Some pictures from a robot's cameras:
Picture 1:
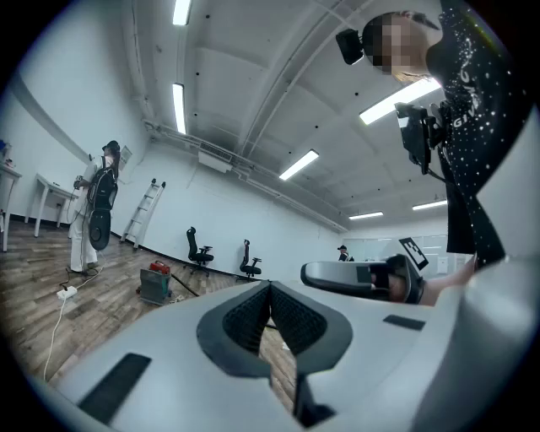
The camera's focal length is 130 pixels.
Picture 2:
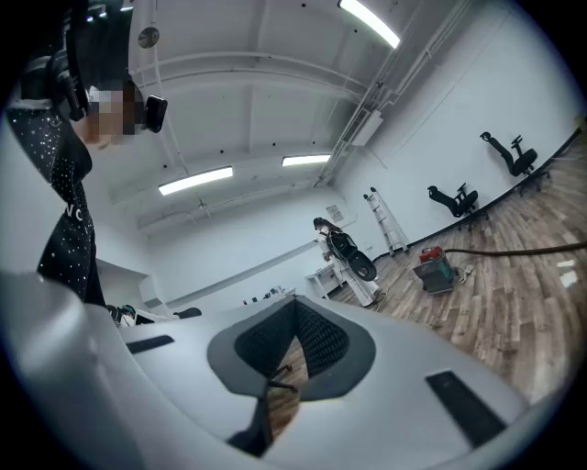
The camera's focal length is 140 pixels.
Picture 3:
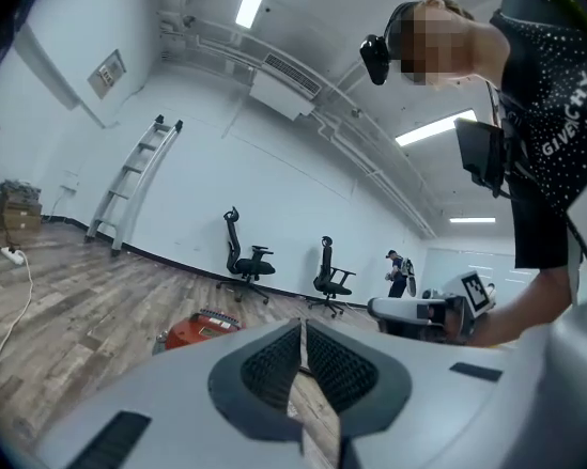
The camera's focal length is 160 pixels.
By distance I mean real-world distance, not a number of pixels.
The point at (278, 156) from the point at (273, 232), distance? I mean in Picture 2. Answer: About 187 cm
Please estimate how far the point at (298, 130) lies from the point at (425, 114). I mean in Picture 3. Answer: About 244 cm
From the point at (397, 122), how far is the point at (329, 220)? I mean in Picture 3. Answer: About 247 cm
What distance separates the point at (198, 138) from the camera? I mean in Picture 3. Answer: About 212 cm
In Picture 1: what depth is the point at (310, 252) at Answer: About 503 cm
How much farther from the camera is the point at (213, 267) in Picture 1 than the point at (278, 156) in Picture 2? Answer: 64 cm
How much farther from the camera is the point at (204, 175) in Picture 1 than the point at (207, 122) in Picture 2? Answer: 193 cm
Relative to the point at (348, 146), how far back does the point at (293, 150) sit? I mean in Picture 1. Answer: About 66 cm
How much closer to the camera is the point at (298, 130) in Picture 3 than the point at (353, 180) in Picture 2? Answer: 131 cm
